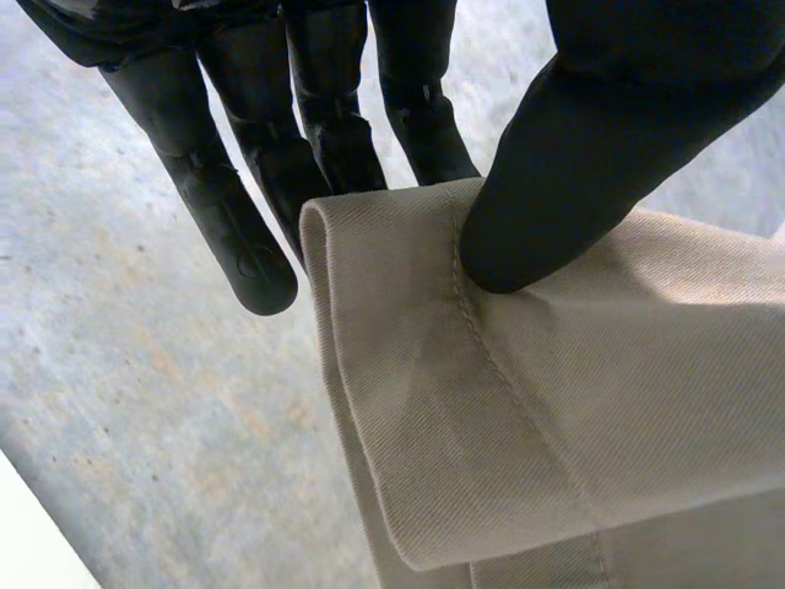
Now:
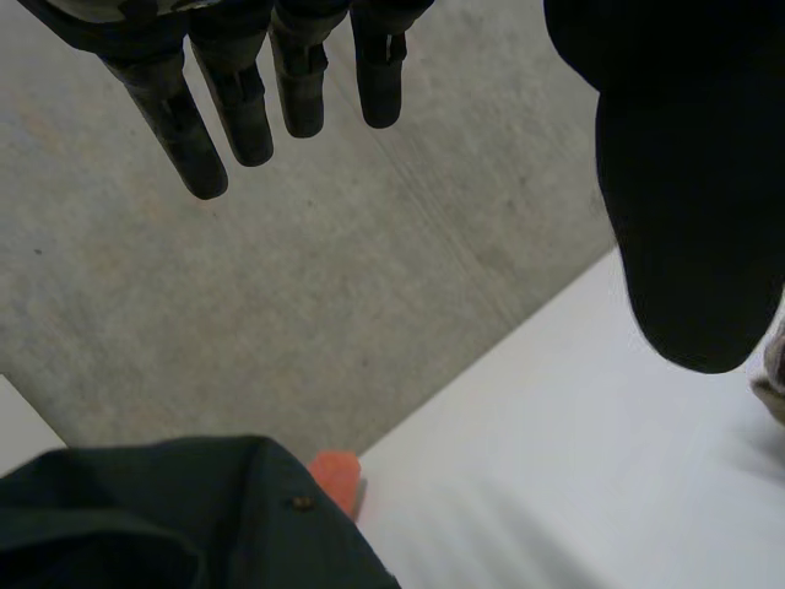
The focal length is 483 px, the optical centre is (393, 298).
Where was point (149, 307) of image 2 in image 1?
[254, 524]
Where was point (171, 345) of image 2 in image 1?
[275, 563]
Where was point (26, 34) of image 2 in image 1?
[156, 286]
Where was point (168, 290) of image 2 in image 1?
[272, 505]
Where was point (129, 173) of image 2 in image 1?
[236, 395]
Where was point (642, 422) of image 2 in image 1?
out of view
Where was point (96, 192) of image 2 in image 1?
[207, 415]
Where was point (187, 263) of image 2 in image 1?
[288, 476]
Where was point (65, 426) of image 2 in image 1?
out of view
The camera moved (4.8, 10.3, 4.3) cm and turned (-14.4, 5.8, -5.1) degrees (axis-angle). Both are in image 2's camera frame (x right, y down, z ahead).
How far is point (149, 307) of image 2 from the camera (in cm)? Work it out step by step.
Same point in image 1: (254, 524)
Lens distortion: small
Without the rotation = (254, 524) rotated by (14.4, -5.8, 5.1) degrees = (199, 380)
Disparity in y = 380 - 307 = 73 px
Pixels from centre = 380 - 298 = 82 px
Depth = (focal length × move down - pixels from centre × move ahead) / disparity = (483 × 10.3 - 82 × 4.3) / 73 = (4974.9 - 352.6) / 73 = 4622.3 / 73 = 63.3 cm
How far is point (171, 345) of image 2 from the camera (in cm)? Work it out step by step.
Same point in image 1: (275, 563)
Lens distortion: small
Without the rotation = (275, 563) rotated by (14.4, -5.8, 5.1) degrees = (219, 415)
Disparity in y = 415 - 345 = 70 px
Pixels from centre = 415 - 298 = 117 px
Depth = (focal length × move down - pixels from centre × move ahead) / disparity = (483 × 10.3 - 117 × 4.3) / 70 = (4974.9 - 503.1) / 70 = 4471.8 / 70 = 63.9 cm
